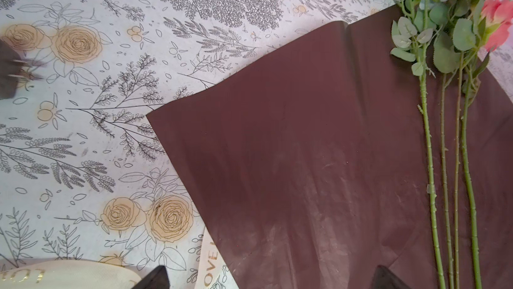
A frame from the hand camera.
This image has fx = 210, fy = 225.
What lateral and vertical jog brings the TCP onto the line toward the cream ribbon located at (63,282) (centimetres)? Digits only. Positive means right and down.
Answer: [-16.1, +6.4]
Which way should the end effector shift to line up with the flowers located at (429,156), left or right?
Answer: right
To grab the paper located at (304,156), do I steer left or right?
Answer: right
